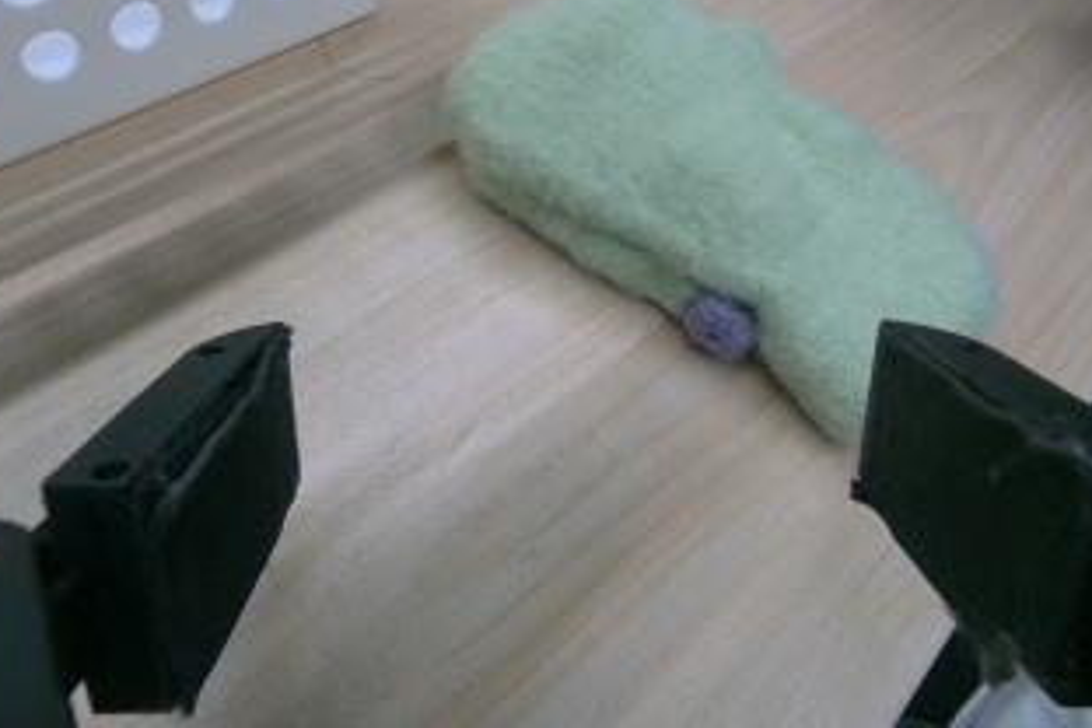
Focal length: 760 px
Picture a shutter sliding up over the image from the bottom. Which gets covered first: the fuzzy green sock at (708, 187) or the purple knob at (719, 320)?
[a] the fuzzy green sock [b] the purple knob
b
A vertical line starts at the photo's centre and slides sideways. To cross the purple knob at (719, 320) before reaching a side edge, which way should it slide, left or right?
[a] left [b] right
b
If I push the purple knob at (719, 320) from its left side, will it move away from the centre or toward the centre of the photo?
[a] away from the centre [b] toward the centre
a
